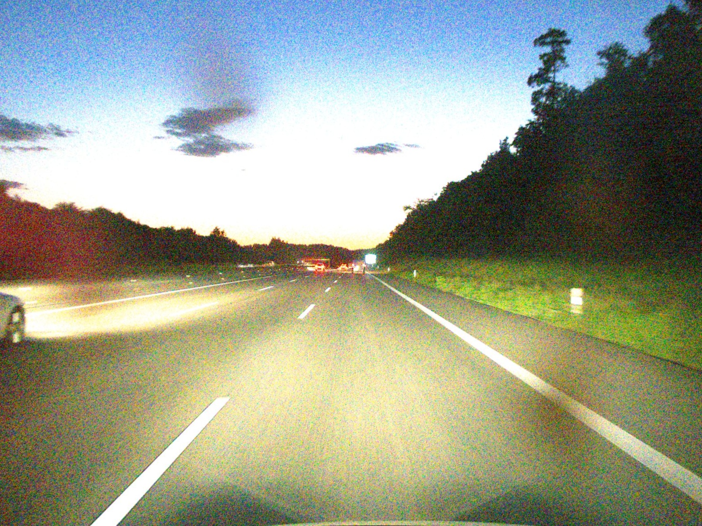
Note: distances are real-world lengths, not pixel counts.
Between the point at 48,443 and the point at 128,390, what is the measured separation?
243 centimetres

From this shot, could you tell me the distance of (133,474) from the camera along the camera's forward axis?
5.13m

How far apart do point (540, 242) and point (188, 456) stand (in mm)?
39317

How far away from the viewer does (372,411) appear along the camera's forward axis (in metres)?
7.34

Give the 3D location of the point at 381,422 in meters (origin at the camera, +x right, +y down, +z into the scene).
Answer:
(0.30, 1.48, 6.90)

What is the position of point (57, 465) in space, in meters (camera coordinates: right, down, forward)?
(-2.19, 1.45, 5.38)

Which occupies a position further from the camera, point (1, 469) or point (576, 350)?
point (576, 350)

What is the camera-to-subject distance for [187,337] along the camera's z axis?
1421cm

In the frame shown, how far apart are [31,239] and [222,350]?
72.8m

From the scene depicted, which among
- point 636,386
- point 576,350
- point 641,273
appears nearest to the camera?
point 636,386

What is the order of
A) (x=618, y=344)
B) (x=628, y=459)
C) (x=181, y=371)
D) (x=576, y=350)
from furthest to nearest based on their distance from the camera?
1. (x=618, y=344)
2. (x=576, y=350)
3. (x=181, y=371)
4. (x=628, y=459)

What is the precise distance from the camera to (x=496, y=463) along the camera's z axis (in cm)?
549

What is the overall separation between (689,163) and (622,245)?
22.9ft

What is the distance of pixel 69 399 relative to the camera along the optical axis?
7749mm

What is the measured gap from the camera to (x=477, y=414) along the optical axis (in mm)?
7262

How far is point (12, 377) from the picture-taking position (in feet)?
30.1

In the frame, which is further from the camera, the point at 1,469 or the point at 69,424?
the point at 69,424

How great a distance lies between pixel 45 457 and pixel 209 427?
4.87 feet

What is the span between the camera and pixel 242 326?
55.1 ft

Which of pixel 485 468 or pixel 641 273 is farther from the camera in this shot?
pixel 641 273

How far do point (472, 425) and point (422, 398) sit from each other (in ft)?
4.60

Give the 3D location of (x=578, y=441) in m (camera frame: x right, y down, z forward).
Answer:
(2.00, 1.50, 6.18)

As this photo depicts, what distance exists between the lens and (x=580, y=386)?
9.11 m
